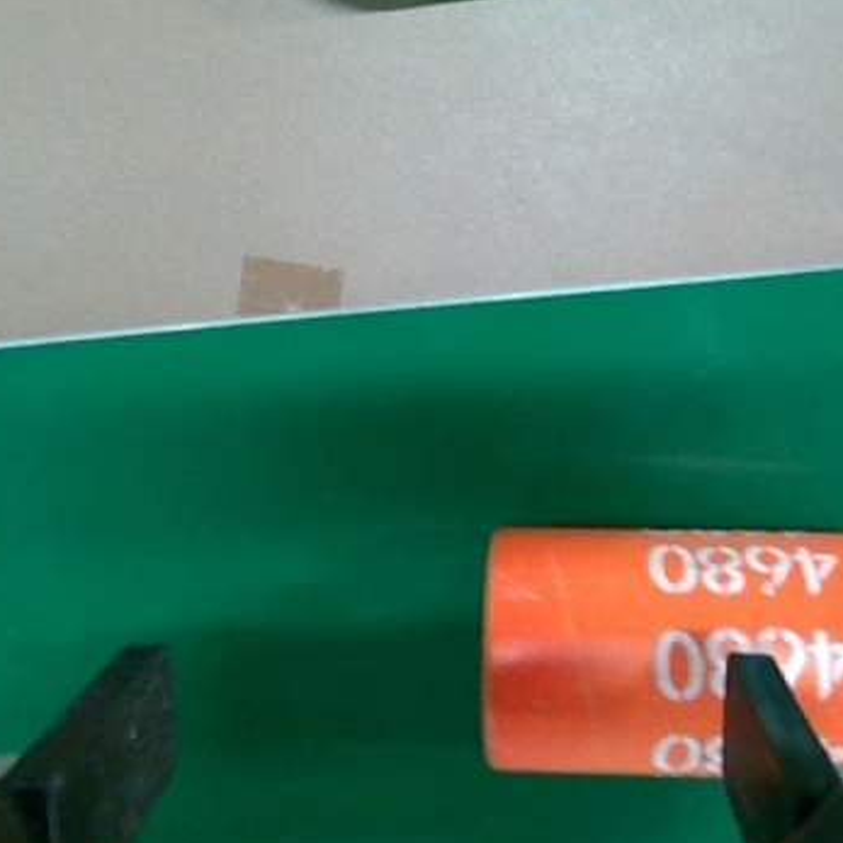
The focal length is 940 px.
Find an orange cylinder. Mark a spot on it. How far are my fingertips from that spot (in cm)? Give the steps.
Where the fingertips would meet: at (456, 676), depth ~ 16.4 cm
Orange cylinder: at (618, 627), depth ~ 17.1 cm
Ahead = object depth - fingertip depth = 17.1 - 16.4 = 0.7 cm
Right of the fingertips ~ 2.9 cm
Down from the fingertips ~ -0.6 cm
Total distance = sqrt(ahead**2 + right**2 + down**2) = sqrt(0.7**2 + 2.9**2 + (-0.6)**2) = 3.0 cm
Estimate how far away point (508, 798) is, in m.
0.207
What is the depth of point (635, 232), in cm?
26.6
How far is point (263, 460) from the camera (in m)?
0.203
